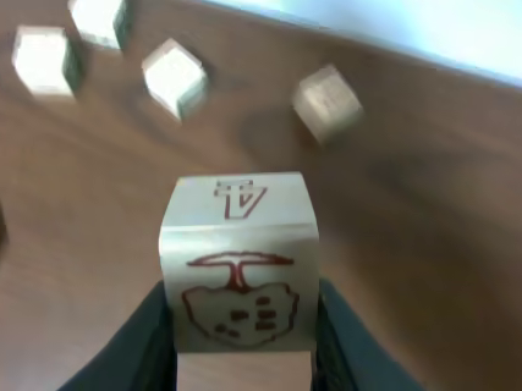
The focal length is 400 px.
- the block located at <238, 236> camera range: 7.7cm
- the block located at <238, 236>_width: 3.1cm
